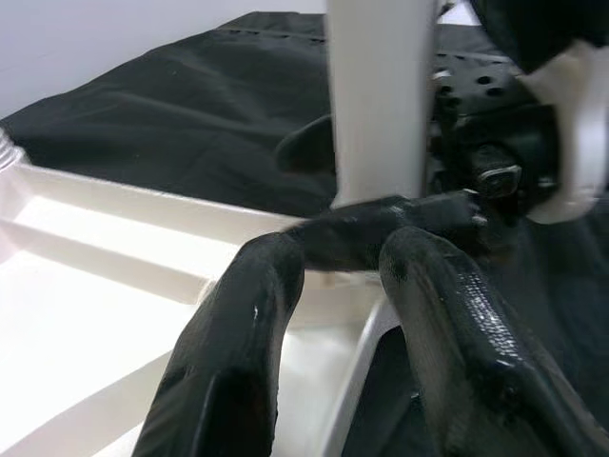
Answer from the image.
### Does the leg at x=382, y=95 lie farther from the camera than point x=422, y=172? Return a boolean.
false

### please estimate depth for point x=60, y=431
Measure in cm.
15.1 centimetres.

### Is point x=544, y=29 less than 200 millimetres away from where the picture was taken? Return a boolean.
true

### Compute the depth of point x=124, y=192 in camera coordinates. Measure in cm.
It's roughly 26.0 centimetres from the lens.

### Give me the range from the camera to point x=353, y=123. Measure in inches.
It's about 5.0 inches away.

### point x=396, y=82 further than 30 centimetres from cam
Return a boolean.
false

